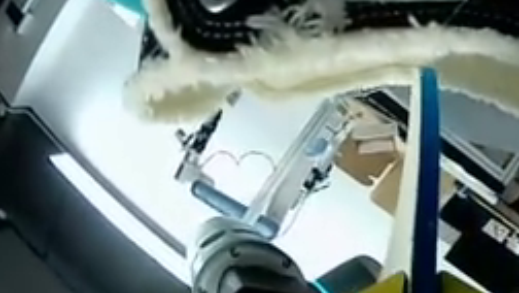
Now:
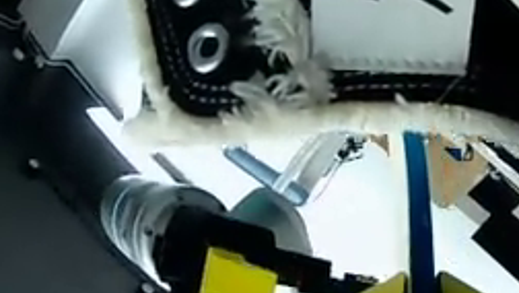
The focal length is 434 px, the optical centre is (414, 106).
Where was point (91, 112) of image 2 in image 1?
[55, 159]
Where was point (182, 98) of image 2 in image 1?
[195, 36]
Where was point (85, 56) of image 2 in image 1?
[45, 103]
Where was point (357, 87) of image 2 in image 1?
[370, 15]
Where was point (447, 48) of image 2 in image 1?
out of view
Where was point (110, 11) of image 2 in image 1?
[69, 53]
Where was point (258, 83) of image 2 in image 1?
[274, 15]
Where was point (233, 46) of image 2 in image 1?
out of view
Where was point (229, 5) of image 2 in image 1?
out of view
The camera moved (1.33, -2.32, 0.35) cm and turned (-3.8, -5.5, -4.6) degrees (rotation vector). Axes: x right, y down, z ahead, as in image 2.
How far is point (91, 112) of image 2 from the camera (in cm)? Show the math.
In image 1: (55, 159)
Lens distortion: too large to triangulate
Depth by eye ~ 262.2 cm
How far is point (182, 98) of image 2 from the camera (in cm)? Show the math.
In image 1: (195, 36)
Lens distortion: too large to triangulate
Depth by eye ~ 8.8 cm
